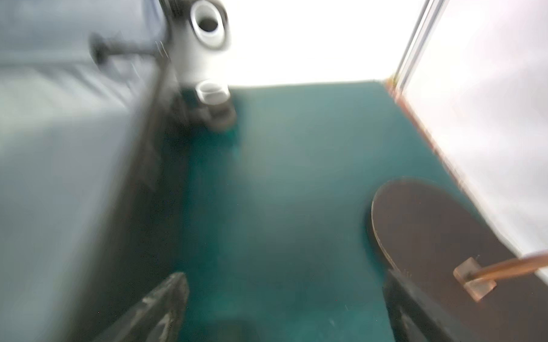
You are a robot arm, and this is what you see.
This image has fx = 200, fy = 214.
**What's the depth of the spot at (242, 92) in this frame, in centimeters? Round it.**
Around 42 cm.

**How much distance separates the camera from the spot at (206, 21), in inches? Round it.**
The depth is 14 in.

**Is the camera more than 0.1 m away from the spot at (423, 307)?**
no

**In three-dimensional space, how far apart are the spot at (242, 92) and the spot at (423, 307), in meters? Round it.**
Just about 0.41 m.

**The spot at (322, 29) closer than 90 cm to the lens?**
yes

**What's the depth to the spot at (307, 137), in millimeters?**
It's 337 mm away.

